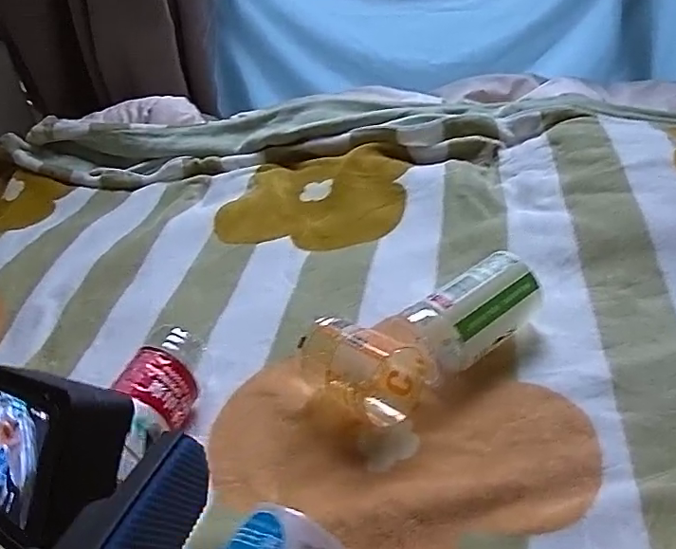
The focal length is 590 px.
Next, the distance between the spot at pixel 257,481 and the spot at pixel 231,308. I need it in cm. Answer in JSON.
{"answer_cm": 22.0}
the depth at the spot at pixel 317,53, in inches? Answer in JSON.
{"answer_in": 48.8}
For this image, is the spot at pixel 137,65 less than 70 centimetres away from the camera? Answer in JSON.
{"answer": false}
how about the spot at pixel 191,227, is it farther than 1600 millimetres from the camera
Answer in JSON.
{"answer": false}
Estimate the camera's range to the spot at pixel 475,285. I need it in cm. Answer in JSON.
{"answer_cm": 42.5}
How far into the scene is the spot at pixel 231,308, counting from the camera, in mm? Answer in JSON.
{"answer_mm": 575}
